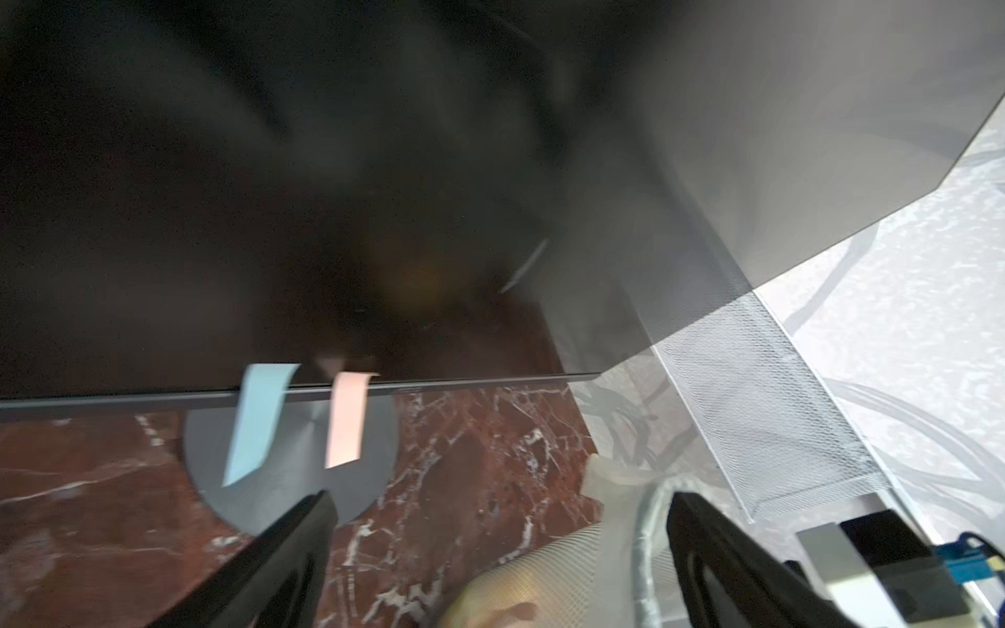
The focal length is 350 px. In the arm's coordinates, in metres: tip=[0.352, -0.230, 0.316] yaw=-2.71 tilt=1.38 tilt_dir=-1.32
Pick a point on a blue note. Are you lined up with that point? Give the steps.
Blue note: pixel (256, 424)
Spot straight below the gripper: below the image
Offset right in the image ≈ -0.053 m
Offset up in the image ≈ 0.063 m
Image right, in the arm's axes = (cos(yaw), sin(yaw)) = (cos(-2.71), sin(-2.71)) = (-0.908, -0.418)
Image up, in the arm's axes = (-sin(yaw), cos(yaw)) = (0.418, -0.908)
Move = offset right * image right + offset up * image up = -0.053 * (-0.908, -0.418) + 0.063 * (0.418, -0.908) = (0.074, -0.035) m
New position = tip + move = (0.352, -0.230) + (0.074, -0.035) = (0.426, -0.265) m
Length of the move = sqrt(0.074^2 + (-0.035)^2) = 0.082 m
Lined up (within 0.02 m)? 0.082 >= 0.02, so no
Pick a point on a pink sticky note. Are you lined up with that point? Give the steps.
Pink sticky note: pixel (346, 418)
Spot straight below the gripper: below the image
Offset right in the image ≈ -0.011 m
Offset up in the image ≈ 0.086 m
Image right, in the arm's axes = (cos(yaw), sin(yaw)) = (cos(-2.71), sin(-2.71)) = (-0.908, -0.418)
Image up, in the arm's axes = (-sin(yaw), cos(yaw)) = (0.418, -0.908)
Move = offset right * image right + offset up * image up = -0.011 * (-0.908, -0.418) + 0.086 * (0.418, -0.908) = (0.046, -0.073) m
New position = tip + move = (0.352, -0.230) + (0.046, -0.073) = (0.398, -0.303) m
Length of the move = sqrt(0.046^2 + (-0.073)^2) = 0.086 m
Lined up (within 0.02 m)? 0.086 >= 0.02, so no
